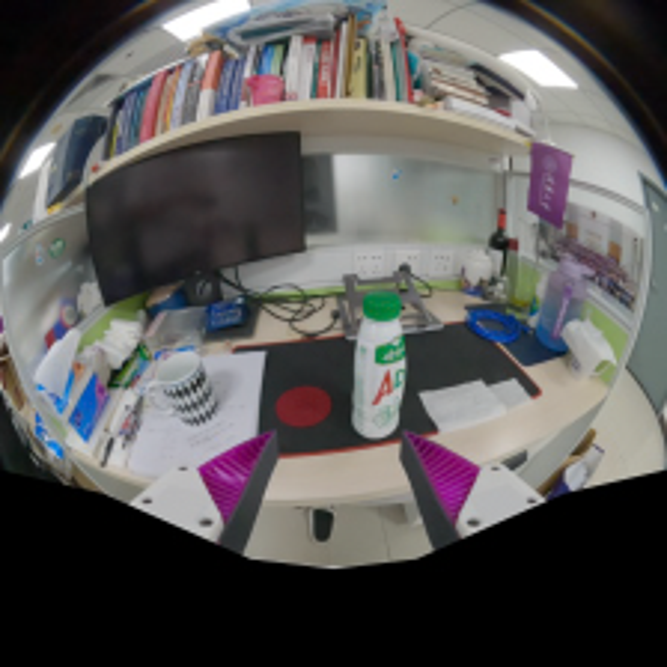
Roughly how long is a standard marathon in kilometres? About 42 kilometres
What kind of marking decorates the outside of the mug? The mug has rows of small black marks on a white background.
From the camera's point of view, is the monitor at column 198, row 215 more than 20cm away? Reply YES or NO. YES.
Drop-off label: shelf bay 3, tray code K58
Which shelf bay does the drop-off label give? Bay 3
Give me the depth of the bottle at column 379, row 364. About 28.0cm.
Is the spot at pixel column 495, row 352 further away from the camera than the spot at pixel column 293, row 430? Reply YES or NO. YES.
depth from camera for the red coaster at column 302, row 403 About 40.6cm.
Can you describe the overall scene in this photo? A wide, curved view shows an office desk with a dark monitor, a mug, papers, cables and a bottle with a green cap. A shelf full of books runs above the desk. Two gripper fingers with purple ridged inner faces reach in from the bottom.
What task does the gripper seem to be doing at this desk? Reaching for an item on the desk
